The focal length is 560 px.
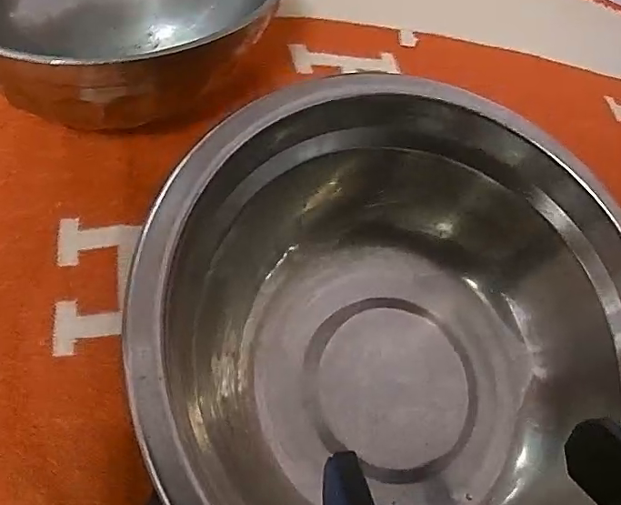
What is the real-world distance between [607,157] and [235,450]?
219 mm

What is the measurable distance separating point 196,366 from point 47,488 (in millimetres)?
57

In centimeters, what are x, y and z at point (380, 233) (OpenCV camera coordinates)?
(2.1, -0.6, 16.8)

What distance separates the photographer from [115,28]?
0.168 metres

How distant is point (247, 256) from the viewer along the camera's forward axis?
5.64 inches

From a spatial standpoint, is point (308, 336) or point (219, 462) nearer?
point (219, 462)

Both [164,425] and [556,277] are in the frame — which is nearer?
[164,425]

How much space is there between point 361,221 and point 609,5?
0.292m

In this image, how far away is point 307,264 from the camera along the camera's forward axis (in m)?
0.158

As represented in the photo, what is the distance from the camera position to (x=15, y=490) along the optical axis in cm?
12.4

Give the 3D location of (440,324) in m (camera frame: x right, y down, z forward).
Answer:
(0.040, 0.021, 0.166)

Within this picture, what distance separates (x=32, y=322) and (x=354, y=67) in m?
0.153

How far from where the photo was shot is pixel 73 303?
15.0cm

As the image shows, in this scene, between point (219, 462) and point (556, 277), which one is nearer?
point (219, 462)

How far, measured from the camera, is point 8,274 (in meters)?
0.149

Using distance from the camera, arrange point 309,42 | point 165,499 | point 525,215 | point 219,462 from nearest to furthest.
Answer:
point 165,499, point 219,462, point 525,215, point 309,42

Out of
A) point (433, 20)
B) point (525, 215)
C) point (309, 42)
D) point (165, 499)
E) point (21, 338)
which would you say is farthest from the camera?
point (433, 20)

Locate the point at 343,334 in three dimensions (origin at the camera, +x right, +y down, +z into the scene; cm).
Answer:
(0.9, 2.3, 15.7)

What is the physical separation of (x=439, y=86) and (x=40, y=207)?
0.125 metres

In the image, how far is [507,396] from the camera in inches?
6.24

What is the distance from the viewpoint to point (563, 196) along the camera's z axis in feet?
0.516

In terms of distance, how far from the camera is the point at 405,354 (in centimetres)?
16.0

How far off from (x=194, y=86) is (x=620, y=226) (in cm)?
13.0
